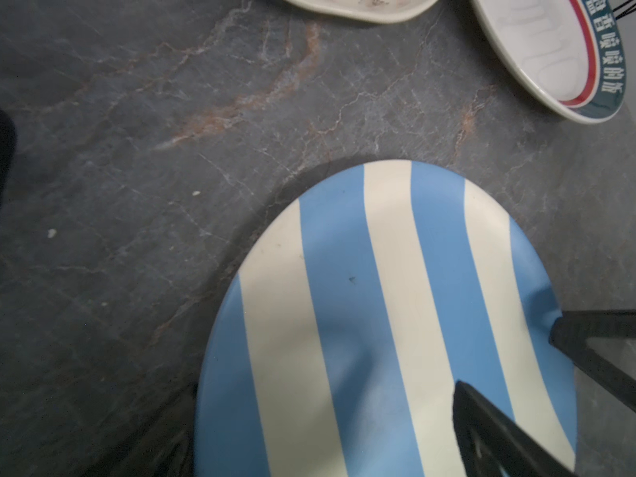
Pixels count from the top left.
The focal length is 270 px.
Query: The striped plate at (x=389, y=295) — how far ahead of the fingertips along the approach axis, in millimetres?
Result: roughly 40 millimetres
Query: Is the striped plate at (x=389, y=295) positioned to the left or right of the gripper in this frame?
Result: right
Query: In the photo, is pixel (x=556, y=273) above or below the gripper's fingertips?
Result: above
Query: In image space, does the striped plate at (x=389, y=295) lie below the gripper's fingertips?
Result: no
